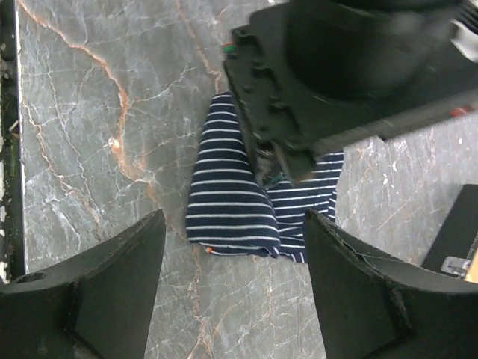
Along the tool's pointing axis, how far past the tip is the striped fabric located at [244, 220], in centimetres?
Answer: 2.1
